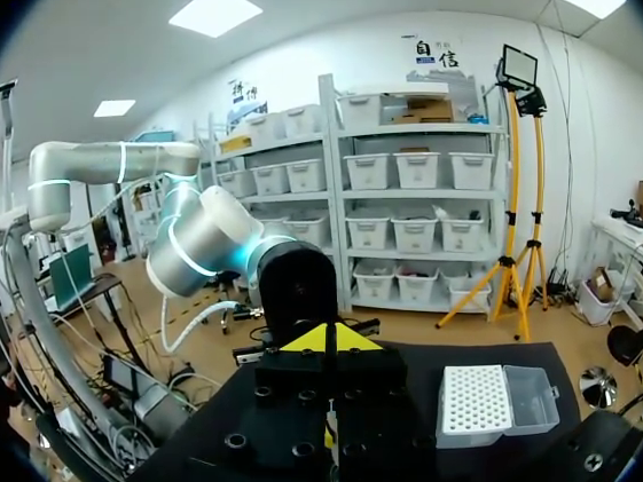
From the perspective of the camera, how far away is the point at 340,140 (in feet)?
5.12

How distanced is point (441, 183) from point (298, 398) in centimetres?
169.7

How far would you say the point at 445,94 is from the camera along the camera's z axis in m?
1.25

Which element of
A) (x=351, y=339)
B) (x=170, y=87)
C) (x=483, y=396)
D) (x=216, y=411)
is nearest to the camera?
(x=351, y=339)

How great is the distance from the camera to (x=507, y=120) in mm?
978

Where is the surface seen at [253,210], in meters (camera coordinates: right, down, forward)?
(-0.701, -0.319, 2.428)

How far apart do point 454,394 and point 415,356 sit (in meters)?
0.17

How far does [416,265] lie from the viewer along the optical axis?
181.7cm

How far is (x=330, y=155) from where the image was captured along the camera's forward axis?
1558 mm

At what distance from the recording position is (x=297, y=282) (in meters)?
0.20

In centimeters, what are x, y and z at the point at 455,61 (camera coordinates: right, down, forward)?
(109.2, -149.9, 135.8)

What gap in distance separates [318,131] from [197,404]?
197.3 centimetres

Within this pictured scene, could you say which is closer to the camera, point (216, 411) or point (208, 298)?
point (216, 411)

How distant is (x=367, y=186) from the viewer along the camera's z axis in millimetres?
1539

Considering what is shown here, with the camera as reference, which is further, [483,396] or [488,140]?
[488,140]

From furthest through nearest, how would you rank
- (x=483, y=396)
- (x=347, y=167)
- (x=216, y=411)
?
(x=347, y=167) > (x=216, y=411) > (x=483, y=396)

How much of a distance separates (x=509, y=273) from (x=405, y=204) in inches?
37.56

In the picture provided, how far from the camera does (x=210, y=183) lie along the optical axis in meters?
2.32

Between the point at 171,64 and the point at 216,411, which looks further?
the point at 171,64

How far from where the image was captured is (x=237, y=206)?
0.32 metres

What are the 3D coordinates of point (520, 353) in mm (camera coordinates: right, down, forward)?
(416, 240, 337)

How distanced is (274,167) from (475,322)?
6.279 feet

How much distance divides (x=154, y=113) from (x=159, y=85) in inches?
41.15
